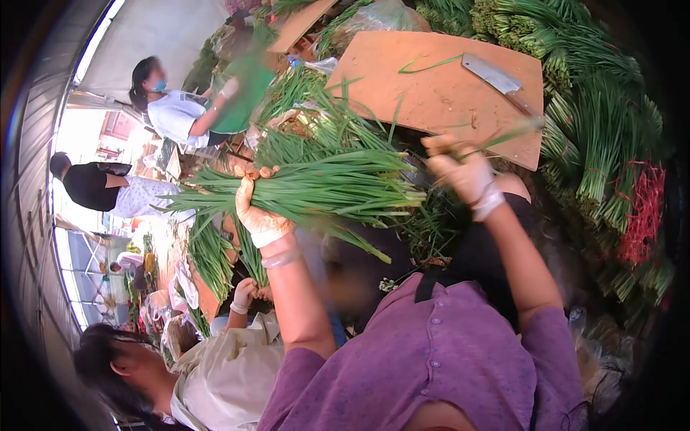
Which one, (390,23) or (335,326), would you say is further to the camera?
(390,23)

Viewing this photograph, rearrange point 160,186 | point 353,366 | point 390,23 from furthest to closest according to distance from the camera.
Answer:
point 160,186 > point 390,23 > point 353,366

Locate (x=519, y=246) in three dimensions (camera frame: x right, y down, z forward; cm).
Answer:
(24.8, 5.3, 23.8)

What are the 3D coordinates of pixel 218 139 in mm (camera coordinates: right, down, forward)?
(-749, -414, 1105)

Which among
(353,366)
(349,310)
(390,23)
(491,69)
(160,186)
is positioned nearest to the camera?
(353,366)

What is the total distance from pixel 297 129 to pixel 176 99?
846 mm

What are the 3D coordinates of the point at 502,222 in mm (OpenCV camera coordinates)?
(215, 18, 246)

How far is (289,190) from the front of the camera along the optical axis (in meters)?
0.321

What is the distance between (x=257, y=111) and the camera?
0.977 metres

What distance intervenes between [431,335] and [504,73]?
2.118 ft

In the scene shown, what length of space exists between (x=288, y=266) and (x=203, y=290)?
33.53 inches

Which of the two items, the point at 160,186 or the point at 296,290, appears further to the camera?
the point at 160,186

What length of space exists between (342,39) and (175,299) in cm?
177.3

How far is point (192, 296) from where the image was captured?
0.888 m

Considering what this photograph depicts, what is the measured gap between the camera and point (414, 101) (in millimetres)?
522

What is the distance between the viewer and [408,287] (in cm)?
41.1

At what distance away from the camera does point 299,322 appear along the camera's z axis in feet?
1.036

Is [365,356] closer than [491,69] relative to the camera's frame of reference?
Yes

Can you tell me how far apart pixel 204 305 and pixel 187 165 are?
1625mm

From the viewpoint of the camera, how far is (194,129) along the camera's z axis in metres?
0.885

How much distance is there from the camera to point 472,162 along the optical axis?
271mm

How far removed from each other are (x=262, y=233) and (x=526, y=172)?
928mm

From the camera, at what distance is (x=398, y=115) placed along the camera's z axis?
1.759 feet
